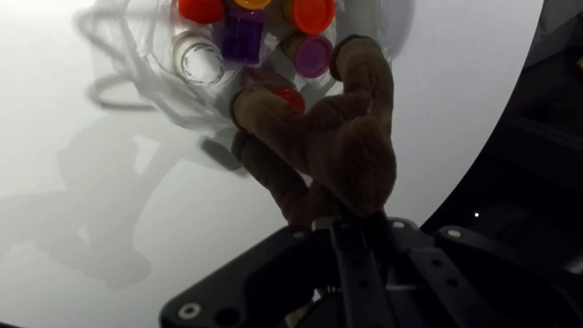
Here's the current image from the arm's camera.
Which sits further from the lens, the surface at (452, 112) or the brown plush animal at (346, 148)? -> The surface at (452, 112).
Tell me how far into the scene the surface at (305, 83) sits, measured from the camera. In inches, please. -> The surface at (305, 83) sits about 18.0 inches away.
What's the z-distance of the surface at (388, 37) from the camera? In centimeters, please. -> Looks like 48.3 centimeters.
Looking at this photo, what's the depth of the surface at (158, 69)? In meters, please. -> Estimated at 0.356 meters.
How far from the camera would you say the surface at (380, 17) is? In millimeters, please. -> Maybe 406 millimeters.
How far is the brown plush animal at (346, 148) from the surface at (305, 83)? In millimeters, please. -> They're about 345 millimeters apart.
